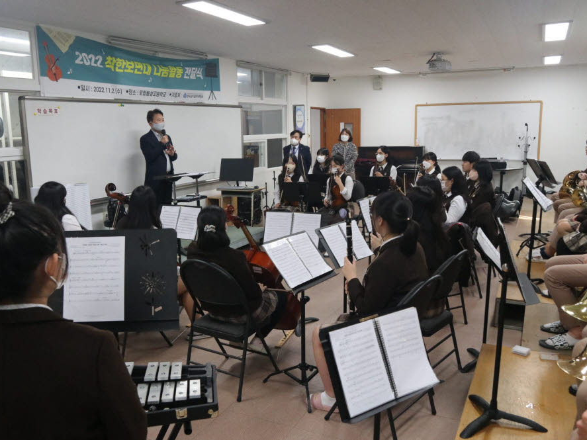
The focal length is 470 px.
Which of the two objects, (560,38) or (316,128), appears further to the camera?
(316,128)

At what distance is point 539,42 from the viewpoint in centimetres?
652

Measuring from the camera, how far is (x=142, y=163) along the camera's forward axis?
20.0 ft

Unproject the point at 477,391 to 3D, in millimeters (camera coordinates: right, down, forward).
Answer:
(955, 891, 2441)

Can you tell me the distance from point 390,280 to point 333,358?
0.90 metres

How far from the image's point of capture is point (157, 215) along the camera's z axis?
3459 mm

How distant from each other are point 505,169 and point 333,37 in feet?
17.0

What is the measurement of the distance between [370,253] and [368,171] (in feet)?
22.1

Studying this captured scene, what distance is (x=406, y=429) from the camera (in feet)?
7.91

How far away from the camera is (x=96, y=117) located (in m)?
5.35

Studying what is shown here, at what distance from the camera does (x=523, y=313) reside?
12.7 ft

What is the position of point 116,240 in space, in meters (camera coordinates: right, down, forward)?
(-0.75, 0.09, 1.97)

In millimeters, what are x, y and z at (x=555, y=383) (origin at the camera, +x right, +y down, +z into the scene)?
(1376, 859, 2476)

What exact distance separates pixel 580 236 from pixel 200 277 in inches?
115

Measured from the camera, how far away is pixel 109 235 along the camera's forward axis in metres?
1.97

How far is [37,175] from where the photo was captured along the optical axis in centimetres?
474

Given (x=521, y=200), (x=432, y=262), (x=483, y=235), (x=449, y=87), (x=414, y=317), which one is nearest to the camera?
(x=414, y=317)

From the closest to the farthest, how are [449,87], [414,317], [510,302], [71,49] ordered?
[414,317] < [510,302] < [71,49] < [449,87]

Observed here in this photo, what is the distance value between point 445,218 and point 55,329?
10.6 ft

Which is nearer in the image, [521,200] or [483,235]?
[483,235]

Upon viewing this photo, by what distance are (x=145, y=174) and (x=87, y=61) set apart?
151 centimetres

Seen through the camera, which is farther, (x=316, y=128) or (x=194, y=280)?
(x=316, y=128)

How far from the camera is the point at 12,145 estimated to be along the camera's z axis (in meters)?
4.59
